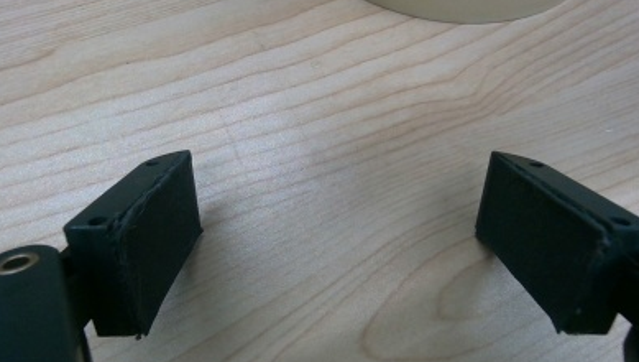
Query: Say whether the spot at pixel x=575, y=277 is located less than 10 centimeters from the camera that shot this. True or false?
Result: true
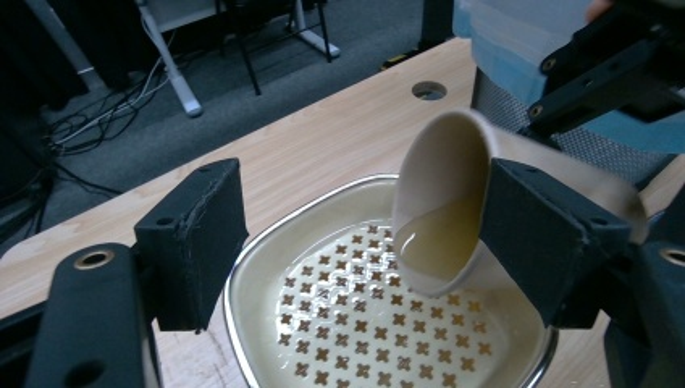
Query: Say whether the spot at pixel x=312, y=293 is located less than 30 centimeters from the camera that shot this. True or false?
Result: true
